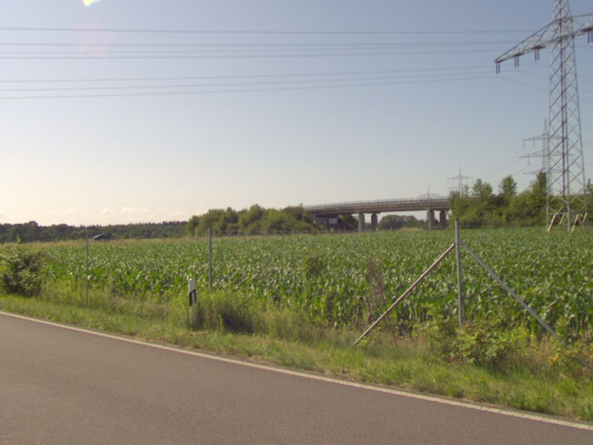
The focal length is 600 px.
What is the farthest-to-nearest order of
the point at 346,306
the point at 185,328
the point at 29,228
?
the point at 29,228 > the point at 346,306 > the point at 185,328

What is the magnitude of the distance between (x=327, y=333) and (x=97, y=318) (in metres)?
4.92

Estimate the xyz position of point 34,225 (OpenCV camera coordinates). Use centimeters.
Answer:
(-2983, 34, 6696)

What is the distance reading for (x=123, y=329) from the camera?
10.9 meters

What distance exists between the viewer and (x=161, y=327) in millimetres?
11400

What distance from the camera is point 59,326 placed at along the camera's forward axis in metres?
11.7

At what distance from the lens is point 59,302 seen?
597 inches

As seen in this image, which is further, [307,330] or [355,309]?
[355,309]

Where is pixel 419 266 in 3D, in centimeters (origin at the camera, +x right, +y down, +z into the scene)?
(476, 167, 2369)

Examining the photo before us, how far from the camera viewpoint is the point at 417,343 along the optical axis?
36.4 feet

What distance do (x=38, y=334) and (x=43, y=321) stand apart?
7.83 feet

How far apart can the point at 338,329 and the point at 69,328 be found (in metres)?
5.61

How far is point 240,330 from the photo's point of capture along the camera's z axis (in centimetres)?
1043

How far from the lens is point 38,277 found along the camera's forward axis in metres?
16.9

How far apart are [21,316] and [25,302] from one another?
2713 mm

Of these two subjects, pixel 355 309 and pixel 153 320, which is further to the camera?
pixel 355 309

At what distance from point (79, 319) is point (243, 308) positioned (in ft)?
12.7

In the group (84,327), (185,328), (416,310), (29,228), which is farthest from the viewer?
(29,228)

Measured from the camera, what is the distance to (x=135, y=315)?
13018 mm

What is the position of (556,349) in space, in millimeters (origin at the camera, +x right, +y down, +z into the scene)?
(3577, 1699, 8431)

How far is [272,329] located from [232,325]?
0.89 metres

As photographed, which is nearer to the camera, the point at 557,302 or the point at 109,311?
the point at 557,302

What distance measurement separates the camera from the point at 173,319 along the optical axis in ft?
36.8
